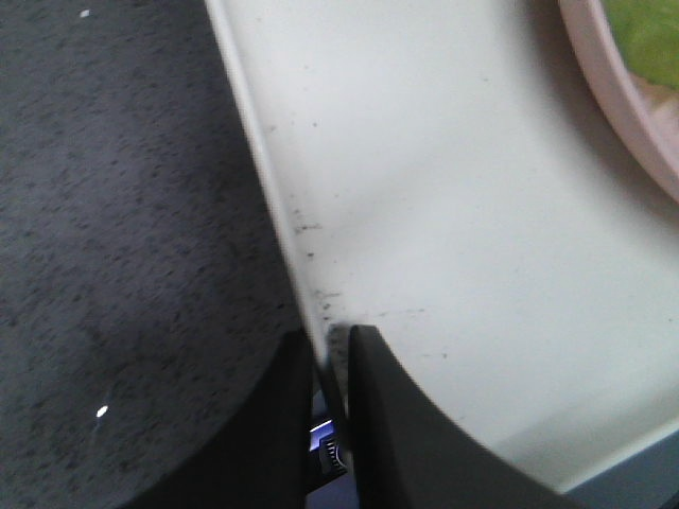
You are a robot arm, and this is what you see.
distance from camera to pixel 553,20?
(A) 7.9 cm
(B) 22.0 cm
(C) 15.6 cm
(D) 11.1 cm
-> C
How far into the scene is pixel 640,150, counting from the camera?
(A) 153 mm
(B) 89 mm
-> A
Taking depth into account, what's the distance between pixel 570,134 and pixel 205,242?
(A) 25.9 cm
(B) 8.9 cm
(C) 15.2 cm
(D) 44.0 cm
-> C
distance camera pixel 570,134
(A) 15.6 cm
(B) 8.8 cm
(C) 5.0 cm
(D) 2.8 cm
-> A
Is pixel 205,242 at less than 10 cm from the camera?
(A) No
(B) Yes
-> A
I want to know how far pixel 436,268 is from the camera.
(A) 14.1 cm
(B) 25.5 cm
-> A
